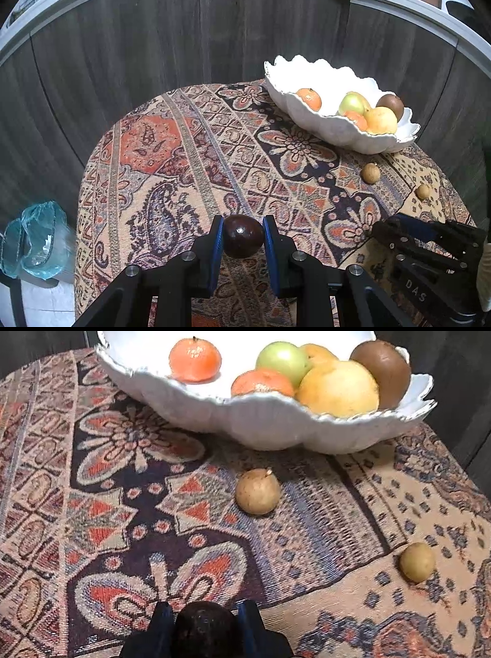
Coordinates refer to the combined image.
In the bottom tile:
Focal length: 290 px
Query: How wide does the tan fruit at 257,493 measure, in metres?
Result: 0.026 m wide.
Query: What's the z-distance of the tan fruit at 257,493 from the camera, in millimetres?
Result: About 151 mm.
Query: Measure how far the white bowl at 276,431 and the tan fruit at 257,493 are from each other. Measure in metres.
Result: I'd say 0.034 m.
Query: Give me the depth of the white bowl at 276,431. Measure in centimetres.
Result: Maybe 13.8 cm.
